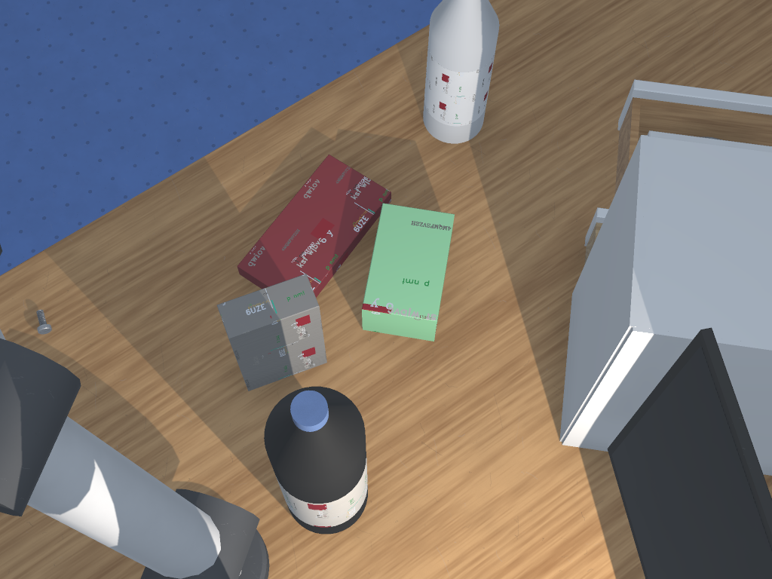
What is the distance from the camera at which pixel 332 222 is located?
3.994 ft

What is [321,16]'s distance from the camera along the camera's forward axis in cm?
225.6

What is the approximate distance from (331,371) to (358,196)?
0.213 metres

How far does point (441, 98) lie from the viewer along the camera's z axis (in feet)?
3.967

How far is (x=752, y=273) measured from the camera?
2.760ft

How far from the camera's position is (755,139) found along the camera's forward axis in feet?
3.465

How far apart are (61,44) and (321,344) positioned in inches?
55.11

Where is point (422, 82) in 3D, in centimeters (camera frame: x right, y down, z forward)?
(4.7, -26.4, 132.6)

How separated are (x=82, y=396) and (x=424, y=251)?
1.358ft

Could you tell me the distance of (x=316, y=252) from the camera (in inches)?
47.31

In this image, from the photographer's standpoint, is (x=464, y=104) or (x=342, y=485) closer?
(x=342, y=485)

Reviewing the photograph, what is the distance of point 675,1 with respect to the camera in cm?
137.9

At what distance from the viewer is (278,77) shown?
219.3 centimetres

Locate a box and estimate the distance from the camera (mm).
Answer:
(317, 228), 1214 mm

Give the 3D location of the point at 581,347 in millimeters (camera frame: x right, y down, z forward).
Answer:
(202, 60, 1072)

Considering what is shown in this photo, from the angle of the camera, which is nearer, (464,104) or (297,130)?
(464,104)

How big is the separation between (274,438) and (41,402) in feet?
0.831

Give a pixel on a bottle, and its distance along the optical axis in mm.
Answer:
(319, 457), 865 mm

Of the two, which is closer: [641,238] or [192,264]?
[641,238]
